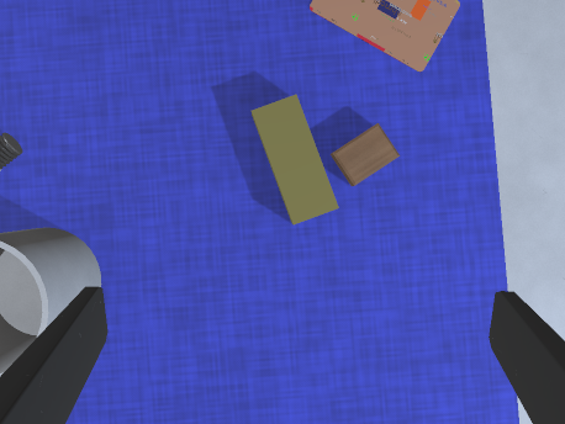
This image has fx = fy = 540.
Estimate depth: the block at <294, 159>. Report lengths in inches. Reply in plain English.
The camera is separated from the block at <294, 159> by 13.0in.

depth of the card at <384, 5>
Report lengths in inches. Reply in plain English.
The estimated depth of the card at <384, 5> from the camera is 13.7in.

Distance of the spot at <564, 91> from the lens (inches)? Reply in plain English.
The spot at <564, 91> lies at roughly 14.0in from the camera.

